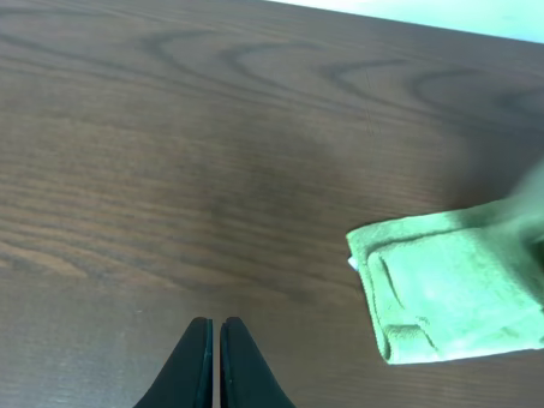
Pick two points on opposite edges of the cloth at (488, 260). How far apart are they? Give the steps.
Real size: about 12.5 cm
Edge pixels: (474, 207), (514, 349)
Size in pixels = sqrt((514 - 474)^2 + (349 - 207)^2) = 148 px
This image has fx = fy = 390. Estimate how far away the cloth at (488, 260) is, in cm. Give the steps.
Distance from the camera = focal length * real size / size in pixels = 390 * 12.5 / 148 = 32.9 cm
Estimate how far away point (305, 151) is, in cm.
37.3
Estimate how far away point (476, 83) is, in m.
0.437
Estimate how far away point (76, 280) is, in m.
0.300
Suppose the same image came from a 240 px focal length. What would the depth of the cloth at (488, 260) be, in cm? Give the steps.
Distance from the camera = focal length * real size / size in pixels = 240 * 12.5 / 148 = 20.3 cm
